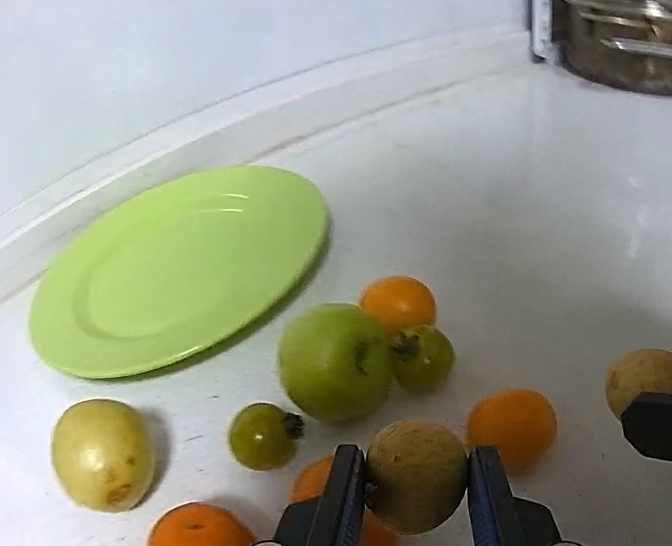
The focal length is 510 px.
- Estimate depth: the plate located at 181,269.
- about 333mm
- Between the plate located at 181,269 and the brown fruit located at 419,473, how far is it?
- about 264mm
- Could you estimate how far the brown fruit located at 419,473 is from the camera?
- about 104mm
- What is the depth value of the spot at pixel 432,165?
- about 396mm
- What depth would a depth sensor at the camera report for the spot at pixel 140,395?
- about 256mm
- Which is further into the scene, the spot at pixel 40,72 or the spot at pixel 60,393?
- the spot at pixel 40,72
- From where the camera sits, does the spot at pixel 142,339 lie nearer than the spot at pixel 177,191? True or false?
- true
